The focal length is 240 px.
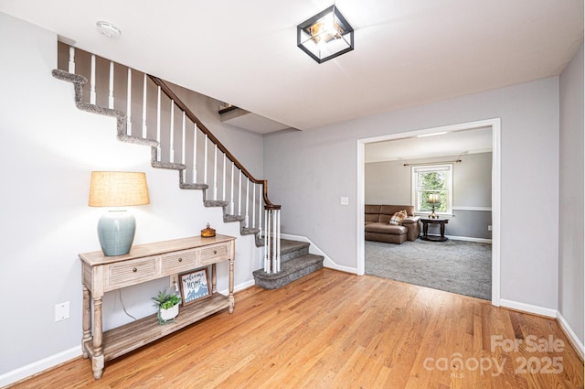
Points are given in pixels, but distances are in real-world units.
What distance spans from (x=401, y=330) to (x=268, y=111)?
2.93m

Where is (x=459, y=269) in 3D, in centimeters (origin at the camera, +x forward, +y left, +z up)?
(395, -269, -121)

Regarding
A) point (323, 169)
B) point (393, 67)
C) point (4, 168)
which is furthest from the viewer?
point (323, 169)

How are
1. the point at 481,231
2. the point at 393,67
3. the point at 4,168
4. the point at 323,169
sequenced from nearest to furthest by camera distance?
1. the point at 4,168
2. the point at 393,67
3. the point at 323,169
4. the point at 481,231

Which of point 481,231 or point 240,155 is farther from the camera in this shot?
point 481,231

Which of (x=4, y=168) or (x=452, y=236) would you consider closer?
(x=4, y=168)

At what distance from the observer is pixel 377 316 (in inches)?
97.6

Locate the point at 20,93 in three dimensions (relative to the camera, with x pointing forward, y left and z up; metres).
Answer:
(1.63, 1.81, 0.67)

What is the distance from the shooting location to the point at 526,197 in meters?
2.52

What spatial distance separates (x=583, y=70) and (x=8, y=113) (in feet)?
13.0

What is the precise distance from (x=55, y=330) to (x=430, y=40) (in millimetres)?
3468

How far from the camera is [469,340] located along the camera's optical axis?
6.73ft

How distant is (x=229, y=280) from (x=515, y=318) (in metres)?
2.87

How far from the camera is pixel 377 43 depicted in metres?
1.86

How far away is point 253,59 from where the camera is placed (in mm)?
2090

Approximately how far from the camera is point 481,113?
9.11 ft

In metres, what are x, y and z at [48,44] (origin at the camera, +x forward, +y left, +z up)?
(1.74, 1.73, 1.07)

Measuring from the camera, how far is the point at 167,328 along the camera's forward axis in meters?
2.03

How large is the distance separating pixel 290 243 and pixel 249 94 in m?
2.46

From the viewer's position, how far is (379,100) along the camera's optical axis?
2980mm

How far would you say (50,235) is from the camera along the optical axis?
1746mm

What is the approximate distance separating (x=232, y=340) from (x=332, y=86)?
103 inches

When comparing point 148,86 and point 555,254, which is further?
point 148,86
